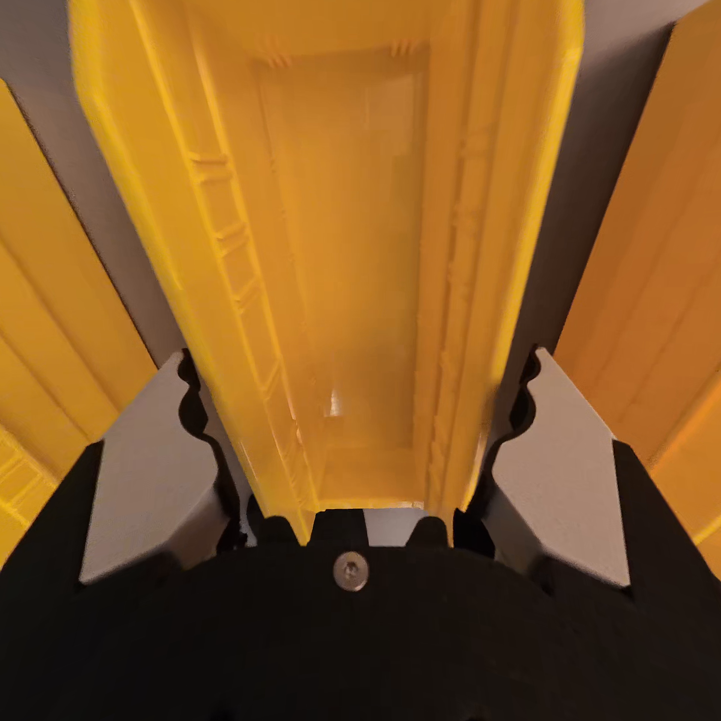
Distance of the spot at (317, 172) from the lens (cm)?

16.0 centimetres from the camera.

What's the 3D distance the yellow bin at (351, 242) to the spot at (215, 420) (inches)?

The distance is about 7.6 inches.

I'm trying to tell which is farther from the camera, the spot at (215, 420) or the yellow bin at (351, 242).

The spot at (215, 420) is further.

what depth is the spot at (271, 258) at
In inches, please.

The camera is 6.0 inches from the spot at (271, 258).

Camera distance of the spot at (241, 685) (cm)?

I'd say 3.9 centimetres.

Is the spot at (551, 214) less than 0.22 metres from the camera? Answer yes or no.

Yes

